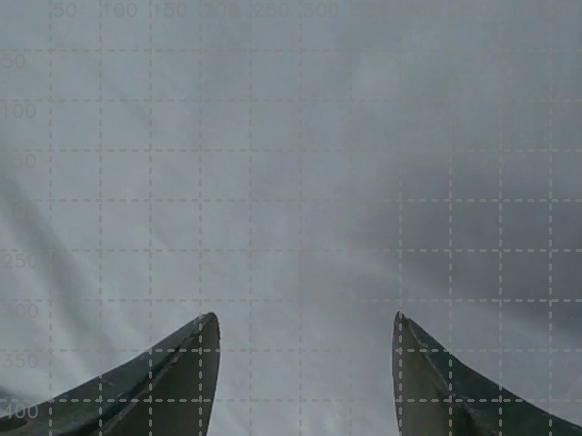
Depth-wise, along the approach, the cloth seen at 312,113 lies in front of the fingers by 7.0 cm.
